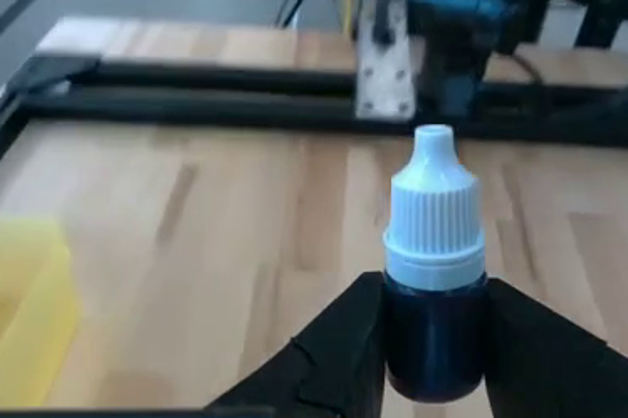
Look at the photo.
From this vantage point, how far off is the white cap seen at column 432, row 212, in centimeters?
8.4cm
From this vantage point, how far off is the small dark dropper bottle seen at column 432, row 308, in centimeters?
8.7cm
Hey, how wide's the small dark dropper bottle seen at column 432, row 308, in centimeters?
1.6cm
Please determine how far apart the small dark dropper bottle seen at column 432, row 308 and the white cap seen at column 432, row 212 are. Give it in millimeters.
16mm
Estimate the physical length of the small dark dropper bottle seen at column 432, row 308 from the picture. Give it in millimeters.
46mm
